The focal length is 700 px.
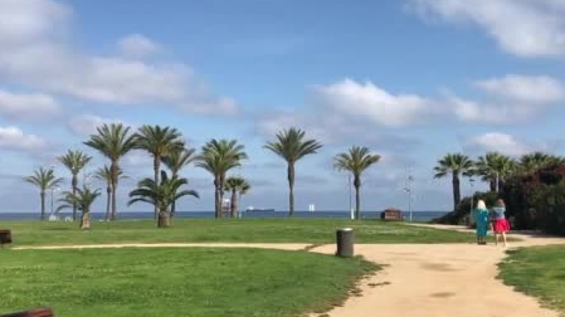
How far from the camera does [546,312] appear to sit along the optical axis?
11.0 meters

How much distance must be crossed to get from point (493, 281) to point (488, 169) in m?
55.2

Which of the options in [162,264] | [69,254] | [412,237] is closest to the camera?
[162,264]

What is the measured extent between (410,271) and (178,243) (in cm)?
1203

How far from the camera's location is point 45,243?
26.6 metres

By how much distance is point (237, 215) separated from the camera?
7293 centimetres

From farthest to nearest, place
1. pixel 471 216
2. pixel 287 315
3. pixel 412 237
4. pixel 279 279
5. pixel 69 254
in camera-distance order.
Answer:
pixel 471 216 → pixel 412 237 → pixel 69 254 → pixel 279 279 → pixel 287 315

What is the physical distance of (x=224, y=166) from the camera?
63.0 metres

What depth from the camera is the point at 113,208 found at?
212ft

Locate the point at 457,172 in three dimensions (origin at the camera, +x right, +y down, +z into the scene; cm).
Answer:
(1684, 139, 6799)

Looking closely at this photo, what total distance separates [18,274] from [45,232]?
20476 millimetres

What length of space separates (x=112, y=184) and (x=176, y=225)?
23056mm

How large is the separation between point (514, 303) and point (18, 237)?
2335 cm

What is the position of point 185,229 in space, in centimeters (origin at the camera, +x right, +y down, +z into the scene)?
(-502, 368, 3622)

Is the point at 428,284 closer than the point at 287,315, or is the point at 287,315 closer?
the point at 287,315

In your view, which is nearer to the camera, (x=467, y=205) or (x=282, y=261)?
(x=282, y=261)

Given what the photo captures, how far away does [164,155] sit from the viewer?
5970 cm

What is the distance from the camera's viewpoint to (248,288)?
1288 cm

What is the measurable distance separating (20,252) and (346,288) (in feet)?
38.8

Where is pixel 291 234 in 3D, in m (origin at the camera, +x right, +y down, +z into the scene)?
(0.38, 3.33, 30.71)

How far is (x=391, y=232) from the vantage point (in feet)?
107

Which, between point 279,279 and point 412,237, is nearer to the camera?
point 279,279

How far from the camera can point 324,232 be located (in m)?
32.8
